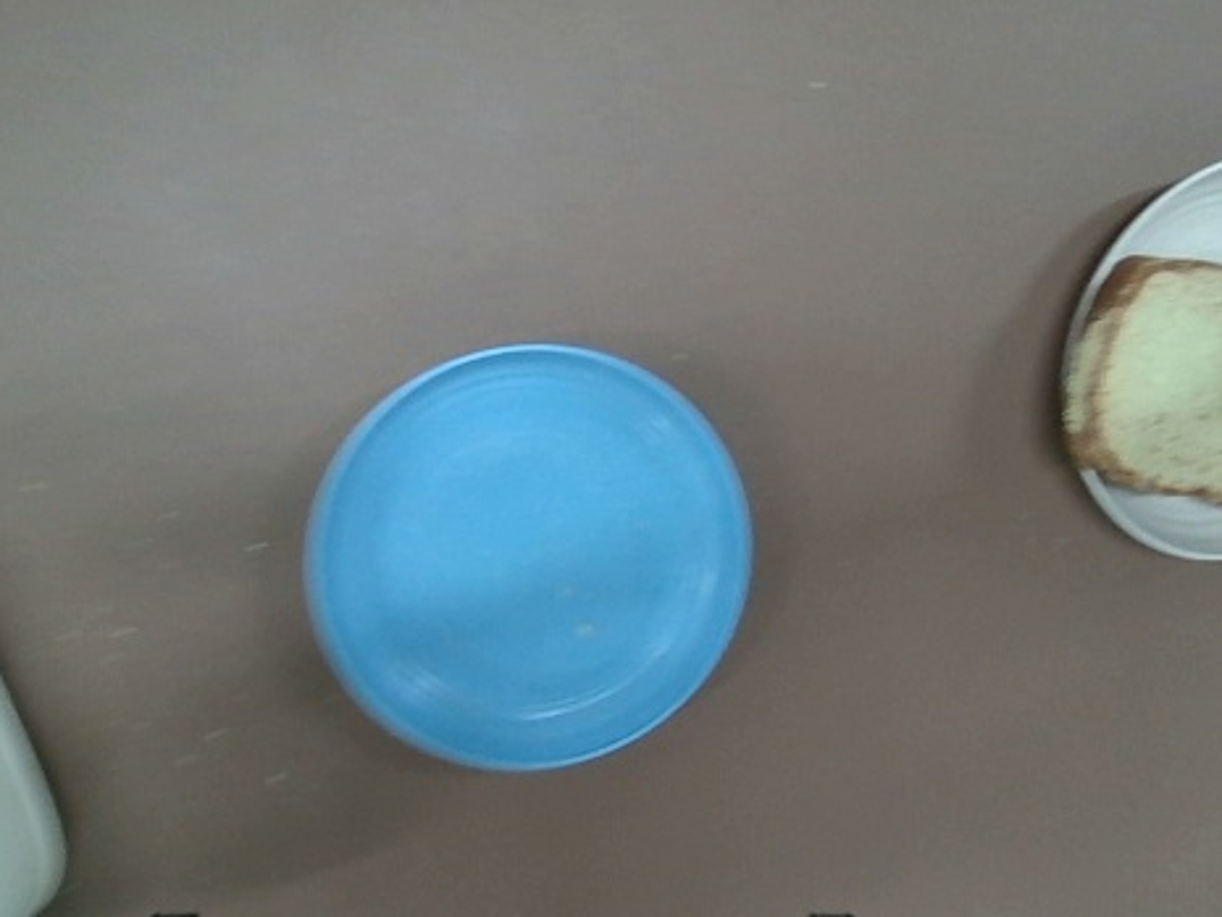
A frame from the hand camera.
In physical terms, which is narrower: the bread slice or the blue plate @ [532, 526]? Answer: bread slice
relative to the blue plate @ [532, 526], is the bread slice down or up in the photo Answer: up
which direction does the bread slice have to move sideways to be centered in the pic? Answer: left
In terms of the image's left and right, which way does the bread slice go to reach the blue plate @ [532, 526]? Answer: left
